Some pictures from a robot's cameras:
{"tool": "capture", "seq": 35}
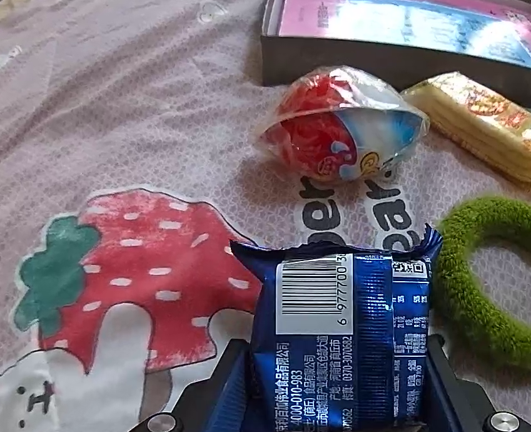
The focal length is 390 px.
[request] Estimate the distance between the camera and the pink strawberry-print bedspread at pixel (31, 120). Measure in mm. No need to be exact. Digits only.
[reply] 227
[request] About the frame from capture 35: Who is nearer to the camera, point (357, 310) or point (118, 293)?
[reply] point (357, 310)
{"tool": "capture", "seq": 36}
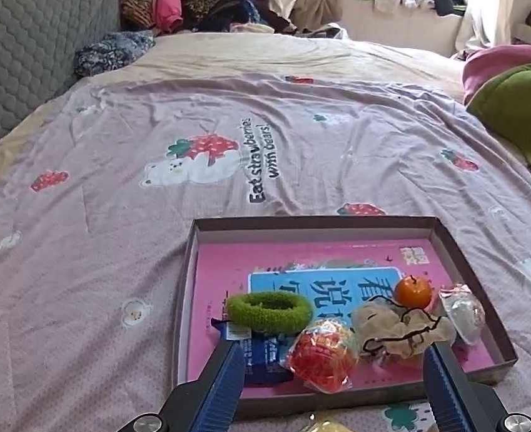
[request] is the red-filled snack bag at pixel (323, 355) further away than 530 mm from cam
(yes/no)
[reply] No
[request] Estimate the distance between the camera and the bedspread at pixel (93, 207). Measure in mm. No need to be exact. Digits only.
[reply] 500
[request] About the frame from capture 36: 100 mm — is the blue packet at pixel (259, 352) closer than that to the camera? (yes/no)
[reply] No
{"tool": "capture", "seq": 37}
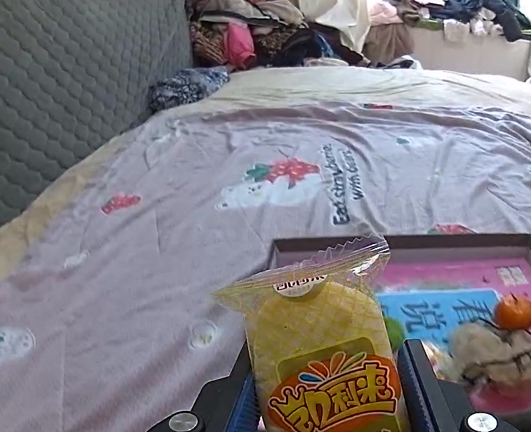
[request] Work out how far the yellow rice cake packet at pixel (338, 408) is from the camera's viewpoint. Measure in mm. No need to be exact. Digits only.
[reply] 88
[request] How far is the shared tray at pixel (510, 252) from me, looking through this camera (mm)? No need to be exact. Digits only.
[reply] 370
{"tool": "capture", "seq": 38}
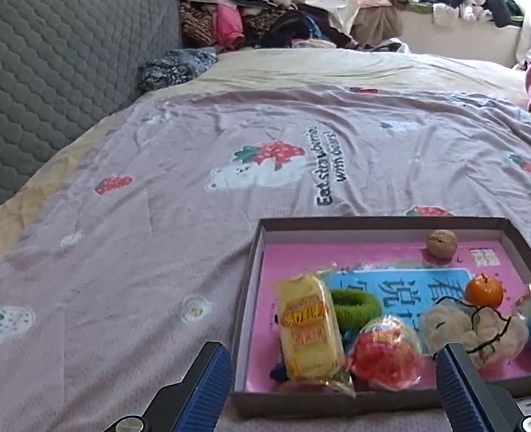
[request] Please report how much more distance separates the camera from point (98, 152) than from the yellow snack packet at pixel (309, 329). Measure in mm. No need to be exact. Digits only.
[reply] 457
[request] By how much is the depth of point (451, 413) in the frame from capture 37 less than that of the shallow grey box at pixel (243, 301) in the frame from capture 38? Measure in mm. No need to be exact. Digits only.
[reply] 276
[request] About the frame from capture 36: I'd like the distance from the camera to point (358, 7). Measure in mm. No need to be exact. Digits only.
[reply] 2479
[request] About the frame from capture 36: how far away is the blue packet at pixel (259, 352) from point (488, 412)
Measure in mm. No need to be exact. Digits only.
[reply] 247
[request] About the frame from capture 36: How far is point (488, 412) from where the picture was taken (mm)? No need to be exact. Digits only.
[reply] 70
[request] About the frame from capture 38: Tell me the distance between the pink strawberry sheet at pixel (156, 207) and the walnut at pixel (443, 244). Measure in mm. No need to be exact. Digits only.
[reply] 378
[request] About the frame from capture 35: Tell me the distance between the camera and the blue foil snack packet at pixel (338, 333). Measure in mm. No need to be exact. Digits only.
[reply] 100
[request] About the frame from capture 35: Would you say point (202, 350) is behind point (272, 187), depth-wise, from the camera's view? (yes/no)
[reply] No
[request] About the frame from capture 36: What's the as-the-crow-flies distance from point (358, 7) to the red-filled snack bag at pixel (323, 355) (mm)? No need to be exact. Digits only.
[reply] 2812
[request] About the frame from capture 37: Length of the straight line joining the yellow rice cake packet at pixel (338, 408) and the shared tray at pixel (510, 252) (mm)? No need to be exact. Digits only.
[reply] 382
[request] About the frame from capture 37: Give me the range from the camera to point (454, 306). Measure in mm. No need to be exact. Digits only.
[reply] 327
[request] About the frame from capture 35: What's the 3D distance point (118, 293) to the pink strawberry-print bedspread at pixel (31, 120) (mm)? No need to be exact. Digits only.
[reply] 165
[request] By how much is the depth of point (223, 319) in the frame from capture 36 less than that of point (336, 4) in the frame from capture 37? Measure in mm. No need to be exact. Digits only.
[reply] 1754
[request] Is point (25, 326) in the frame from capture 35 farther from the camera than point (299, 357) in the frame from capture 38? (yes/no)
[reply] No
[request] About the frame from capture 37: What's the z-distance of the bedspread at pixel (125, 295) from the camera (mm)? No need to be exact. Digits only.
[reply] 397
